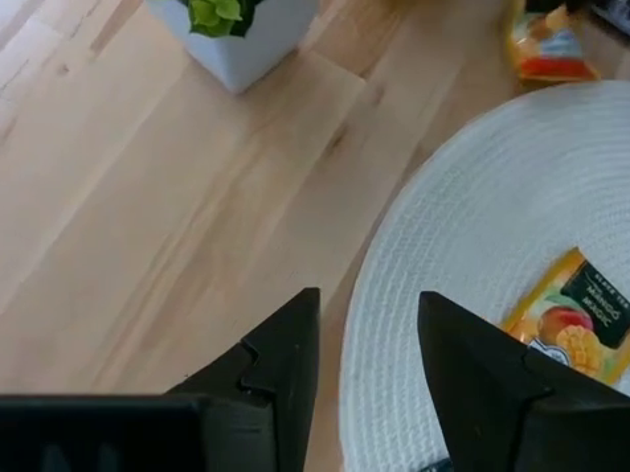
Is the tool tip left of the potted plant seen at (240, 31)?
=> no
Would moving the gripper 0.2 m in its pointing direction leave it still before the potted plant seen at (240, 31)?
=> no
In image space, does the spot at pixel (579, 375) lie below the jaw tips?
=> yes
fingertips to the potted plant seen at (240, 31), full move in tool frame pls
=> left 0.049 m / up 0.074 m / forward 0.086 m
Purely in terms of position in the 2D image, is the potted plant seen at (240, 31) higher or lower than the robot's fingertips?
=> higher
